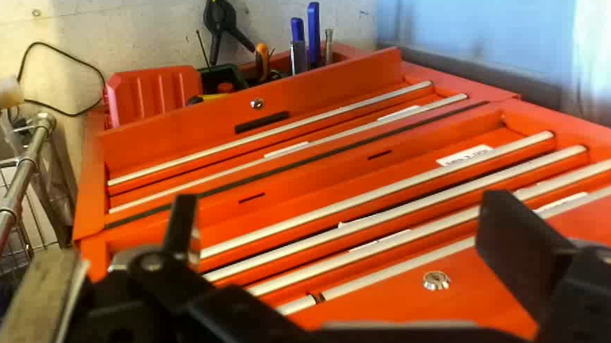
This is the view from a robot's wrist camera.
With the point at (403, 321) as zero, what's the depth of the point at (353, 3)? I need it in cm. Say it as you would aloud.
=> ninety-one centimetres
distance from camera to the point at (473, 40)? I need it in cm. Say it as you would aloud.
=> one hundred centimetres
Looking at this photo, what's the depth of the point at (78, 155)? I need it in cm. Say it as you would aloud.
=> one hundred twenty centimetres
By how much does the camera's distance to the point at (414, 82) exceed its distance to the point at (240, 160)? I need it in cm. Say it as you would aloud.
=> sixteen centimetres
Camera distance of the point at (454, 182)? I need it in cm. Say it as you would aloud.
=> sixty-one centimetres
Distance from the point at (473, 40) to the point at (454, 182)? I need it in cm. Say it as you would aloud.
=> forty-nine centimetres
